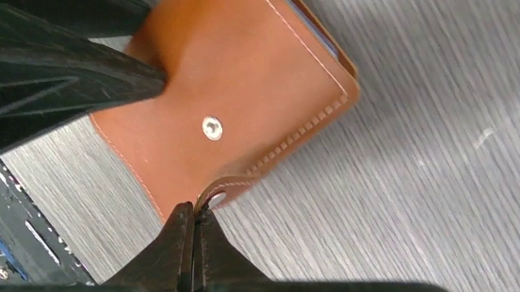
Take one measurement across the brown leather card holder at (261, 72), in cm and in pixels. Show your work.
Physical size ~ 7.6 cm
Edges: (153, 10), (275, 164)
Size in the image = sqrt((275 - 153)**2 + (164 - 10)**2) = 196 px
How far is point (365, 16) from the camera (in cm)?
14.2
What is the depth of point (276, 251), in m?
0.208
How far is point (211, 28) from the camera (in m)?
0.144
